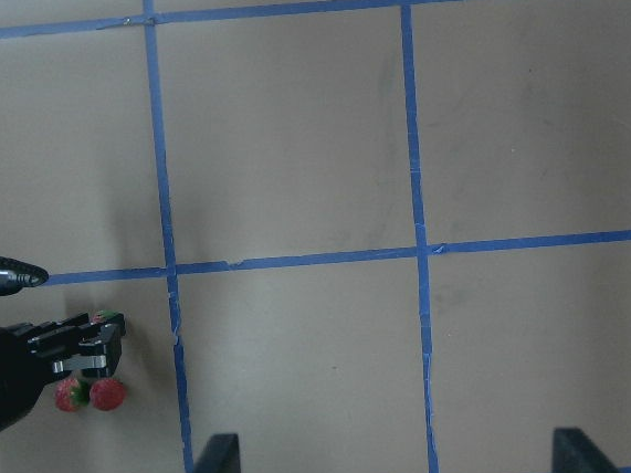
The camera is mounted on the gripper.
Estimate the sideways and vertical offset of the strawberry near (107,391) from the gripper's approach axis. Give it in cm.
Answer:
24.6 left / 10.0 down
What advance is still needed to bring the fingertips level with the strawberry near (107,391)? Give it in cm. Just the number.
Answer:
30.8
